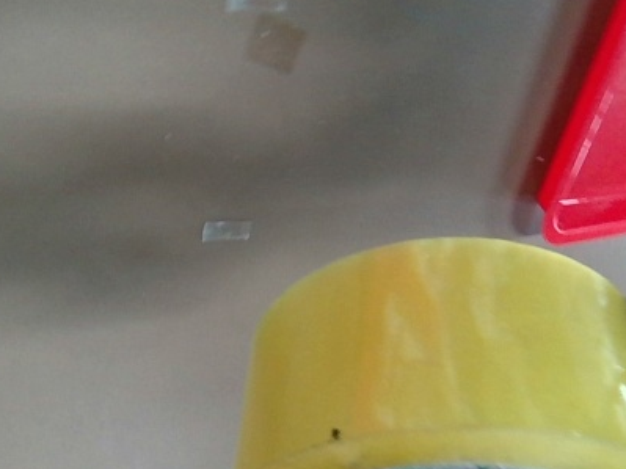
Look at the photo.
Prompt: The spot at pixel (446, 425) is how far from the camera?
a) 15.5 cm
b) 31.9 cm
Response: a) 15.5 cm

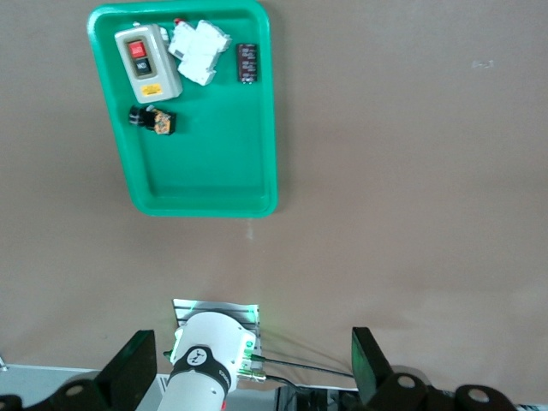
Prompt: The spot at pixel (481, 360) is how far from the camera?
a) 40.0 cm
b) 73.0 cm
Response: b) 73.0 cm

